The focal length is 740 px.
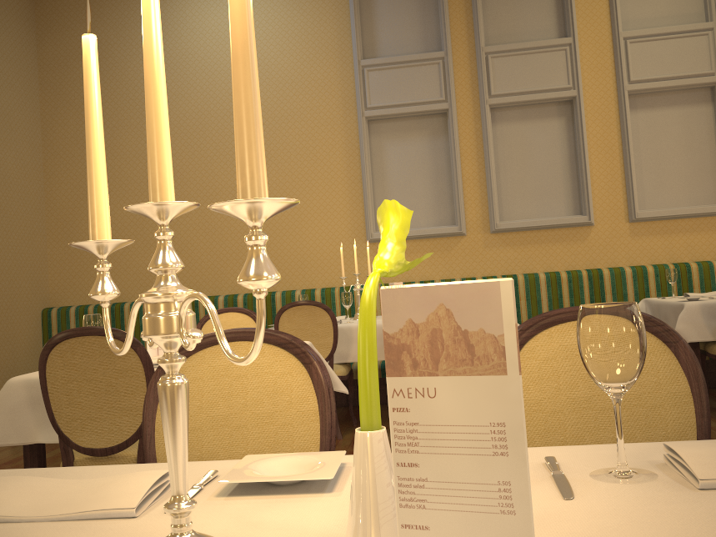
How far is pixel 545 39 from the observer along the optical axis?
7104 millimetres

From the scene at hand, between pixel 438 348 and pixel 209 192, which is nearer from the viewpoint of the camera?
pixel 438 348

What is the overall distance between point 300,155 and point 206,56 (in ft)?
4.63

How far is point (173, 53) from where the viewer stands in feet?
24.3

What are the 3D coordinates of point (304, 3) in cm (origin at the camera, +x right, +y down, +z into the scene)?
(-53, -263, 727)

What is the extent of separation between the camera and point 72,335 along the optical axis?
262cm

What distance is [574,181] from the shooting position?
7.06 metres

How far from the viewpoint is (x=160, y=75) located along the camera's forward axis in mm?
684

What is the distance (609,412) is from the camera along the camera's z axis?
1.54 metres

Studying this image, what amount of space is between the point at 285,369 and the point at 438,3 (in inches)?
248

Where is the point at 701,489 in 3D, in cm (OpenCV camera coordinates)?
(42, 27, 92)

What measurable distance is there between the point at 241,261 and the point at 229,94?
1.68 meters

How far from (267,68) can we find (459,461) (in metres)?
7.09

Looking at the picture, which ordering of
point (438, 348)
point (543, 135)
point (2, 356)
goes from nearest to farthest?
point (438, 348) < point (2, 356) < point (543, 135)

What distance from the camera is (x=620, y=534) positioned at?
2.57ft

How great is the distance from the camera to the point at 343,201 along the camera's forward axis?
721 cm

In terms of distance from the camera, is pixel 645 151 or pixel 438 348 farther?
pixel 645 151

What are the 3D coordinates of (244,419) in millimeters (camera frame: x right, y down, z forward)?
(-249, 329, 1622)

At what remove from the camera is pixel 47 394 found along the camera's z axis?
2.69m

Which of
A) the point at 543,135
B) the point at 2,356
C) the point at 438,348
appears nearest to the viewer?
the point at 438,348

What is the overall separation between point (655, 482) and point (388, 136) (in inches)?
255

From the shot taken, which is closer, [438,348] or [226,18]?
[438,348]

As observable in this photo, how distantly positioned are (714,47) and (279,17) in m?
4.11
